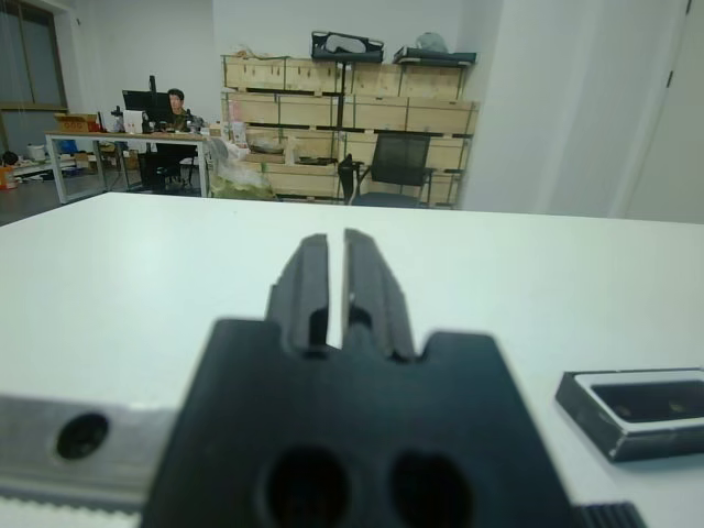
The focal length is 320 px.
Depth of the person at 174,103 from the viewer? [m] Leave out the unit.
3.55
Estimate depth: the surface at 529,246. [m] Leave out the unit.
0.52
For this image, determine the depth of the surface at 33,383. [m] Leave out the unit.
0.21
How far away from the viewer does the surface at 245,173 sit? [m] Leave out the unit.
2.98
